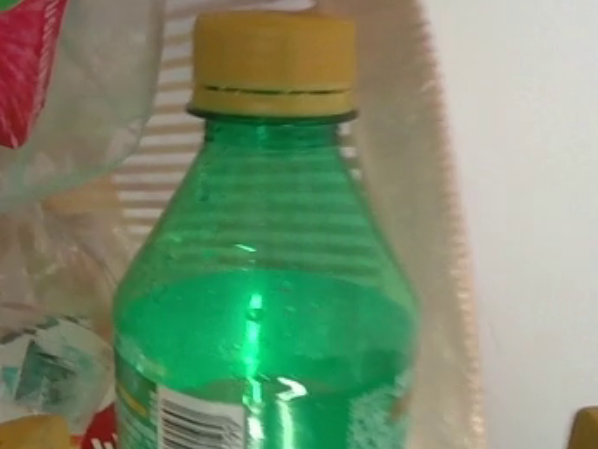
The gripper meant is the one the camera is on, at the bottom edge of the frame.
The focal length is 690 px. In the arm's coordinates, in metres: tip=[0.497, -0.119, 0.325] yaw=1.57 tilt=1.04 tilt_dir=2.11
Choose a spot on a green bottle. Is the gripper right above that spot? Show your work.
Green bottle: pixel (269, 345)
Spot straight below the gripper: (11, 373)
Gap right in the image ≈ 0.015 m
Gap up in the image ≈ 0.009 m
Image right, in the arm's axes = (cos(yaw), sin(yaw)) = (cos(1.57), sin(1.57)) = (0.001, 1.000)
Image up, in the arm's axes = (-sin(yaw), cos(yaw)) = (-1.000, 0.001)
Move = gap right * image right + gap up * image up = 0.015 * (0.001, 1.000) + 0.009 * (-1.000, 0.001) = (-0.009, 0.015) m
Target = tip + move = (0.497, -0.119) + (-0.009, 0.015) = (0.488, -0.104) m
Distance to move = sqrt((-0.009)^2 + 0.015^2) = 0.017 m
Lined up (within 0.02 m)? 0.017 < 0.02, so yes
